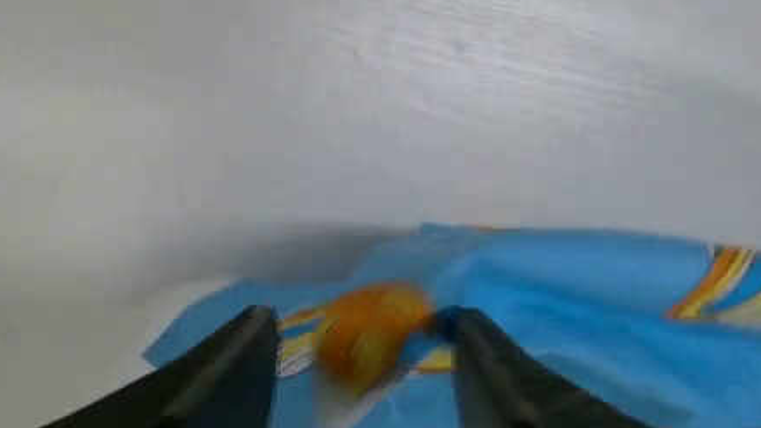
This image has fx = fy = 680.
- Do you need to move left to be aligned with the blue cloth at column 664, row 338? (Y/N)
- N
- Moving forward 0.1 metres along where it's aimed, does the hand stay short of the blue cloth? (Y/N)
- N
